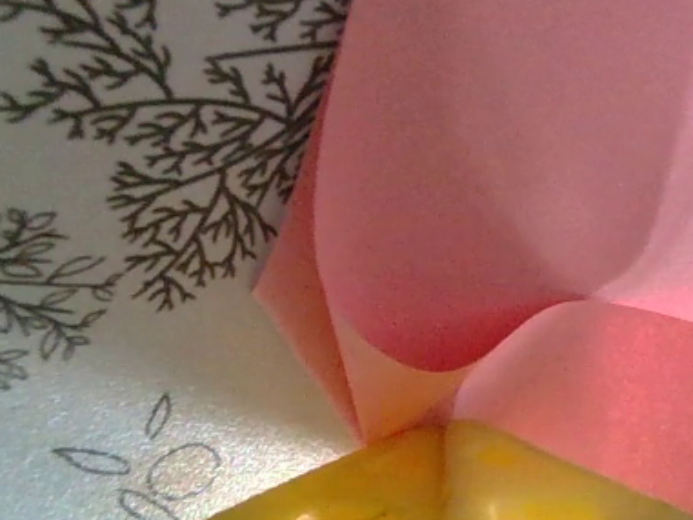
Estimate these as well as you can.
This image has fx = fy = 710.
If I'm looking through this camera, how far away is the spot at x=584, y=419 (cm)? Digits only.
10.8
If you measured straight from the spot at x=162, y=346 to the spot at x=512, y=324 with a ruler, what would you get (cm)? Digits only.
4.4
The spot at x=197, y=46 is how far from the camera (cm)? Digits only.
5.6
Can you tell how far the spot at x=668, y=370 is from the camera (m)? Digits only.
0.108
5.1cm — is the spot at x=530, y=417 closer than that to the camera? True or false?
false
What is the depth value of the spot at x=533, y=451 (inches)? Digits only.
3.2
